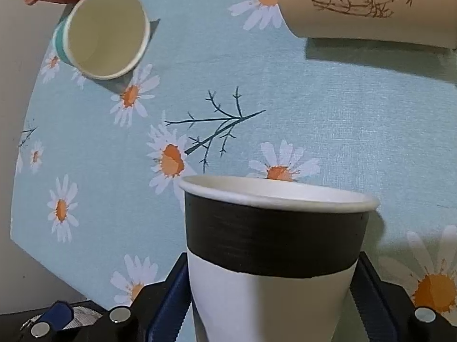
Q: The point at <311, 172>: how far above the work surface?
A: 0 millimetres
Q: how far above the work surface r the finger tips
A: 23 millimetres
